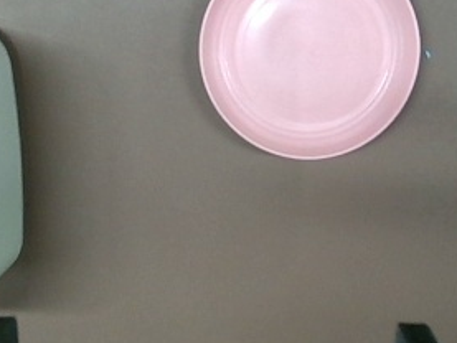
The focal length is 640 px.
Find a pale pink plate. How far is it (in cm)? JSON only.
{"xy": [312, 50], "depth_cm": 60.0}
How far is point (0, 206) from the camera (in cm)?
55.8
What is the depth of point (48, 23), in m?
0.60
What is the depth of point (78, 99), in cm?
61.4
